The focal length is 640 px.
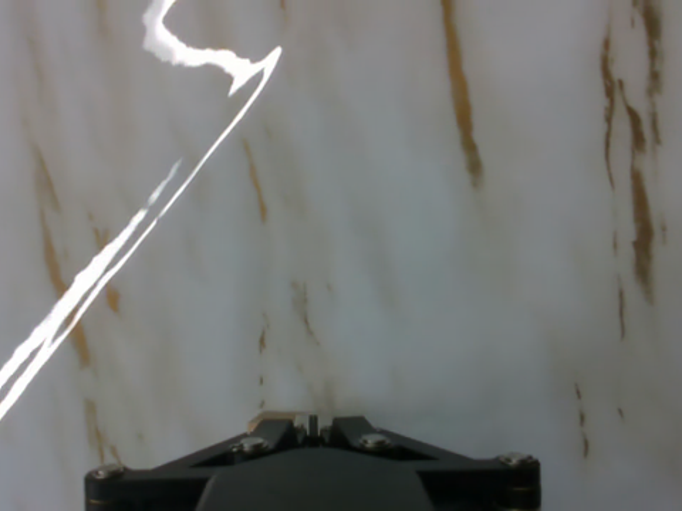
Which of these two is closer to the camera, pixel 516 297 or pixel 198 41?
pixel 516 297

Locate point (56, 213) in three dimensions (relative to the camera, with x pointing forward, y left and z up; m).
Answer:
(0.306, 0.137, 0.020)

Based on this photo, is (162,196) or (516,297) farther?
(162,196)

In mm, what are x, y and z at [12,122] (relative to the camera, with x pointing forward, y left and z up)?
(312, 162, 65)

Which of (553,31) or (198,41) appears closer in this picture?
(553,31)

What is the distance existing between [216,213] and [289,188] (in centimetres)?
3.6

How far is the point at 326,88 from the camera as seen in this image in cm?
27.6

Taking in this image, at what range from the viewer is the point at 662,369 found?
9.64 inches

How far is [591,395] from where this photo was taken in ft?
0.820

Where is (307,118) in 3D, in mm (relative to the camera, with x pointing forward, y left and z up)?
(278, 15, 60)

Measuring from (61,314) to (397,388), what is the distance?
6.41 inches

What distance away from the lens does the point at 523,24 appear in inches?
10.18

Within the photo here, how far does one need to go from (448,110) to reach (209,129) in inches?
4.18

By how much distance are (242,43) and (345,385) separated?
0.516 ft

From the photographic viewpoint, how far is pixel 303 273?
27.7 centimetres

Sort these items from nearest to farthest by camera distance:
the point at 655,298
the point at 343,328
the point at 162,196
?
the point at 655,298 < the point at 343,328 < the point at 162,196

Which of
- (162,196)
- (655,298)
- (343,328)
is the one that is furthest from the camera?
(162,196)

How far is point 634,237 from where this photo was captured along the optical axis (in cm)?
24.8

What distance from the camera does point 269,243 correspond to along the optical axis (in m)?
0.281

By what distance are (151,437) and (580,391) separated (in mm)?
186

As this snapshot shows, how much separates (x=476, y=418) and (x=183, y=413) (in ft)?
0.421

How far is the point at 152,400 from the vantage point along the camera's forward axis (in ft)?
0.958

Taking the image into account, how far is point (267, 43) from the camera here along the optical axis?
283mm
